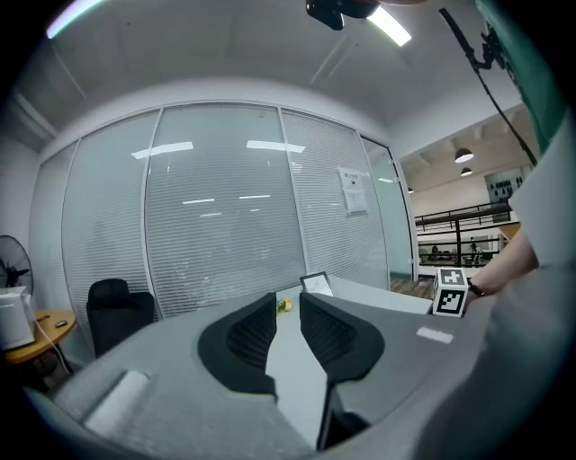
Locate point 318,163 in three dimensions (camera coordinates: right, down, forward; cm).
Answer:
(28.7, -60.3, 119.0)

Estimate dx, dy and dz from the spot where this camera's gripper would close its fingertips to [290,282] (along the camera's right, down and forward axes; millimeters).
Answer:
(12, 354, 855)

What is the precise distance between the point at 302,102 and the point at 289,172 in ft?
3.49

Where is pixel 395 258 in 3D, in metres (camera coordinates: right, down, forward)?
(1.496, 0.425, 1.569)

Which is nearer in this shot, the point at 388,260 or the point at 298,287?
the point at 298,287

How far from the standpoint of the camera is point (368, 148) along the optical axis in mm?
1641

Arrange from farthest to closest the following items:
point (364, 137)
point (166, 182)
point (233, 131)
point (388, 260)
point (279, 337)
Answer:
point (364, 137) > point (388, 260) > point (233, 131) > point (166, 182) > point (279, 337)

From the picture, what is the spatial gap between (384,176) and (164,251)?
8.635 ft

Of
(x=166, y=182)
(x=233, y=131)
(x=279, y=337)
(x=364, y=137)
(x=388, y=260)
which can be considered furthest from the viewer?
(x=364, y=137)

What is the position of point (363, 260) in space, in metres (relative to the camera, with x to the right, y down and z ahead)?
(0.771, 0.331, 1.263)

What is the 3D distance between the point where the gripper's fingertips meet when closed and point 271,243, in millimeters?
851

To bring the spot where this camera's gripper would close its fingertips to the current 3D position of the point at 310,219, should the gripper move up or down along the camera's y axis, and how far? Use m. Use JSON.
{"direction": "up", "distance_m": 0.120}

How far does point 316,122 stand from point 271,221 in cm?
125.7

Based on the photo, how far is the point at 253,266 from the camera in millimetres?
889

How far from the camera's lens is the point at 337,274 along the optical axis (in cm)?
112.3

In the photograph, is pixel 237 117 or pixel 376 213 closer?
pixel 237 117

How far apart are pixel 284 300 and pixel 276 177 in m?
0.86

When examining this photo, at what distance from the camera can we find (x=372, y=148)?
1.69 m

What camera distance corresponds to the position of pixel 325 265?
1089mm

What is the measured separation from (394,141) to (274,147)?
2497 mm

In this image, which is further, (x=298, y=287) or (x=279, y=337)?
(x=298, y=287)

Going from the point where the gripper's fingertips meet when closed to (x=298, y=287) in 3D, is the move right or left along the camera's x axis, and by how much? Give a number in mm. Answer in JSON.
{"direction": "right", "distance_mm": 68}

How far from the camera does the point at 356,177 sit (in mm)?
1370

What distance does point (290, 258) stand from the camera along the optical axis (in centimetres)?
98.6

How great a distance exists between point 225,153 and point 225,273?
87.3 cm

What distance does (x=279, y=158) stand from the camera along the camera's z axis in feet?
3.44

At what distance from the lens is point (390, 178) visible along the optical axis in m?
1.78
